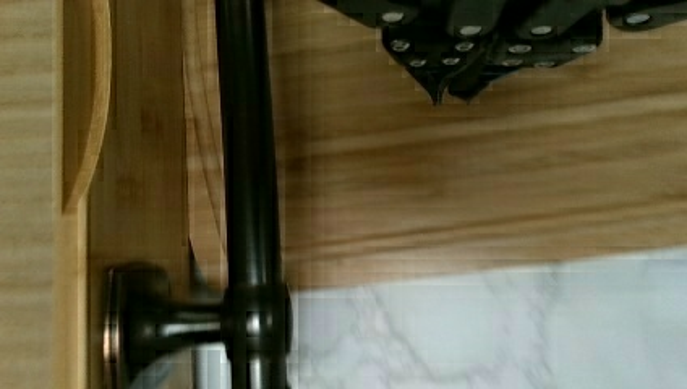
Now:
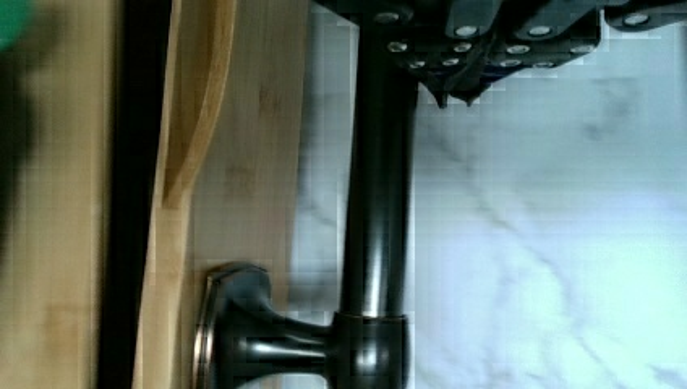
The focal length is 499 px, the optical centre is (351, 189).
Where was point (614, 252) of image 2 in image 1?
hidden
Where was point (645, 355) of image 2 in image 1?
hidden
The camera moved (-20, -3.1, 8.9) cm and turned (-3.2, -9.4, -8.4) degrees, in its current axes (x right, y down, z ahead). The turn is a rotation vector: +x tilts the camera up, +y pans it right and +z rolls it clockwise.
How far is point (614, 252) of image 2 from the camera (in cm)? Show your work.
Same point in image 1: hidden, so can't triangulate
Depth by eye: about 22.2 cm
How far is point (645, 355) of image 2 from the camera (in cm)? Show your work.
Same point in image 1: hidden, so can't triangulate
Depth by eye: about 21.6 cm
